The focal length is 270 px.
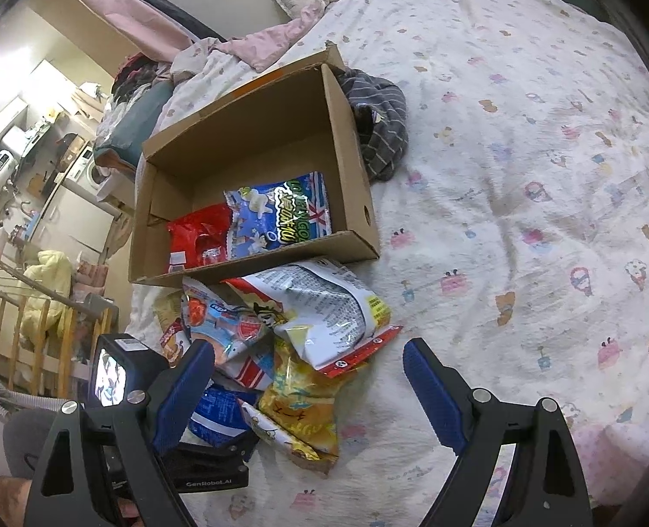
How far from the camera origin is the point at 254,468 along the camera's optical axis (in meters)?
0.18

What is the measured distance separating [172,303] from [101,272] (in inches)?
88.19

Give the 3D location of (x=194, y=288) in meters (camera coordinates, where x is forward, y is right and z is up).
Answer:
(0.234, -0.125, -0.024)

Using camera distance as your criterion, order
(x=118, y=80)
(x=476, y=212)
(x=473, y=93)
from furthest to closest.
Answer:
(x=118, y=80), (x=473, y=93), (x=476, y=212)

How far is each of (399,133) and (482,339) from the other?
0.21 m

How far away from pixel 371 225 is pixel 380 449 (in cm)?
18.2

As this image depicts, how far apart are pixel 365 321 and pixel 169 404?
0.12 meters

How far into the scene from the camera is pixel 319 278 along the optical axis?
0.18 metres

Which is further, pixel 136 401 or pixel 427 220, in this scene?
pixel 427 220

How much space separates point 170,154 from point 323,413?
14.21 inches

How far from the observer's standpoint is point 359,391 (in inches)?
7.36

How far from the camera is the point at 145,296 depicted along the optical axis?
39.3 centimetres

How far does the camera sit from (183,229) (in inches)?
12.14

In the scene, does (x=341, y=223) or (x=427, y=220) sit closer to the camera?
(x=427, y=220)

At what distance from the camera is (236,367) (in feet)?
0.67

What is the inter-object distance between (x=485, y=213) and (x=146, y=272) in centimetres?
39.3

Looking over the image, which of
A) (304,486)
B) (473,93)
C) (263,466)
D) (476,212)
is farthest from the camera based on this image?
(473,93)

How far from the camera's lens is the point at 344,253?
215 mm

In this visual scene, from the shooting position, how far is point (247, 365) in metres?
0.22

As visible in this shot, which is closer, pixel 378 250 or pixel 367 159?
pixel 378 250

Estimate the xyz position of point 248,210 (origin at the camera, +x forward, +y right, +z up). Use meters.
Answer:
(0.262, -0.078, 0.054)

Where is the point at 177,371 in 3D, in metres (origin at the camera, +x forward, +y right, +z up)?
(0.079, -0.052, -0.039)

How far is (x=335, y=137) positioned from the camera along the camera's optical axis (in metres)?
0.18
